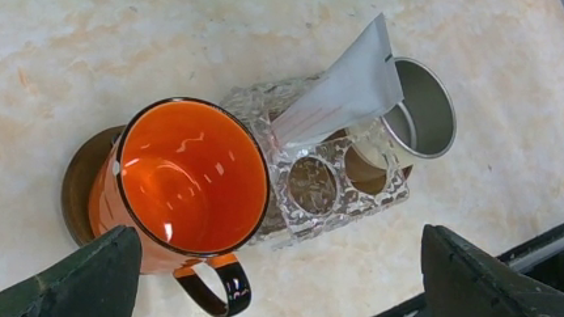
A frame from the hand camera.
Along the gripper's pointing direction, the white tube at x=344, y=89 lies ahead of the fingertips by 14 cm.
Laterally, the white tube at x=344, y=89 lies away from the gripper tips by 3 cm to the right.
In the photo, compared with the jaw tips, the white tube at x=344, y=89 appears higher.
